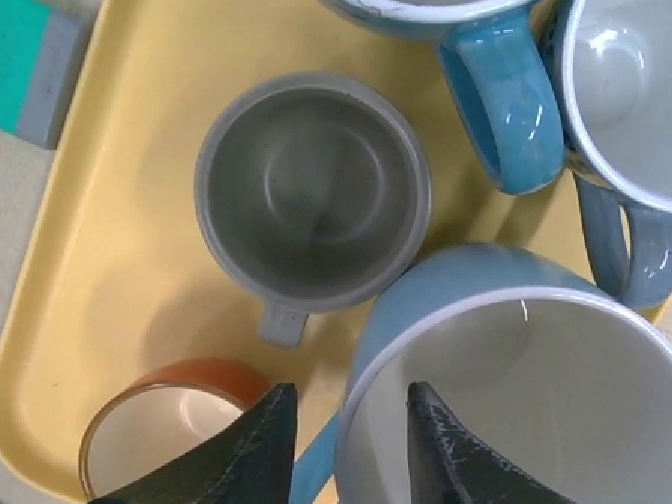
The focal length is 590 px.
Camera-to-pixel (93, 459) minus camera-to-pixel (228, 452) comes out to 9cm.
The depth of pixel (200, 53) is 21cm.
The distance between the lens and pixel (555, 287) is 12cm.
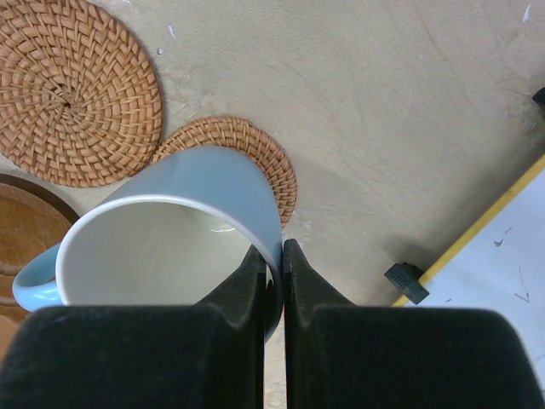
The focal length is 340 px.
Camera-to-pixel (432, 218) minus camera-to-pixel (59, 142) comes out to 6cm.
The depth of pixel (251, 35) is 19cm.
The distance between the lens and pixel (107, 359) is 3cm.
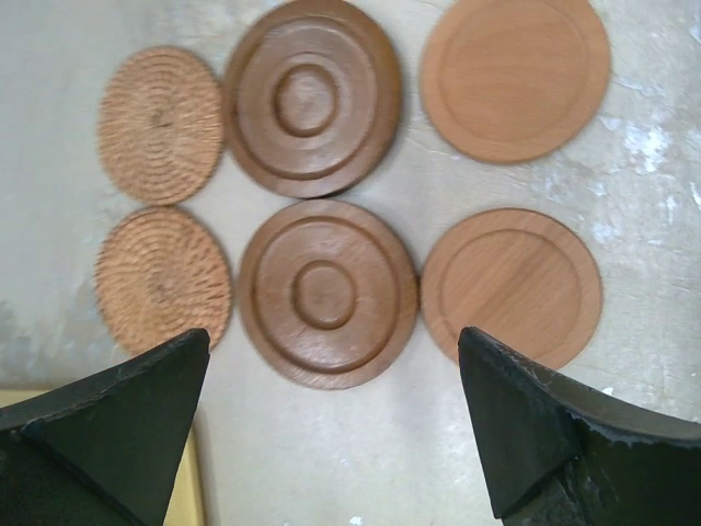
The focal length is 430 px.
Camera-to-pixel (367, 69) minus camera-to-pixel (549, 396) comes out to 14cm.
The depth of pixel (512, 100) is 21cm.
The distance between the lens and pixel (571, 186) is 21cm.
